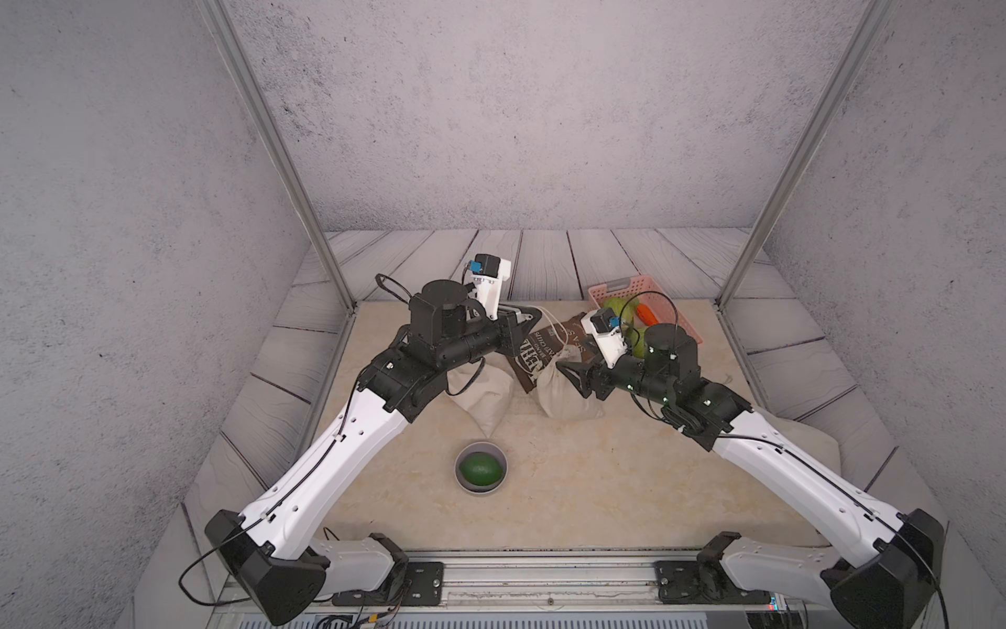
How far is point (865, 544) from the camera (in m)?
0.400
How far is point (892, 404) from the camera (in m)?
0.719
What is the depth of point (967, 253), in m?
0.591
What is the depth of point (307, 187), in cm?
98.0
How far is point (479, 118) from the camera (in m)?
0.868
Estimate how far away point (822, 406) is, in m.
0.885
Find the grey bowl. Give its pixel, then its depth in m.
(483, 467), 0.827 m
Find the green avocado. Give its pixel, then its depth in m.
(483, 468), 0.827 m
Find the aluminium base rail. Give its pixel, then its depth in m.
(563, 580), 0.758 m
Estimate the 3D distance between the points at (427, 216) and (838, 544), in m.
1.010
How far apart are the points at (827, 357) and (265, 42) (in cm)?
132.5
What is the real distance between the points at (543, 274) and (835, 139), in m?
0.729
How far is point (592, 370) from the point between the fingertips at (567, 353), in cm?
10.2
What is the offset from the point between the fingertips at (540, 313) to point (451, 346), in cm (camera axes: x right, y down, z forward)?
-12.6, 5.0, -11.8
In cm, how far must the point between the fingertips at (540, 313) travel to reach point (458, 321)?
19.0
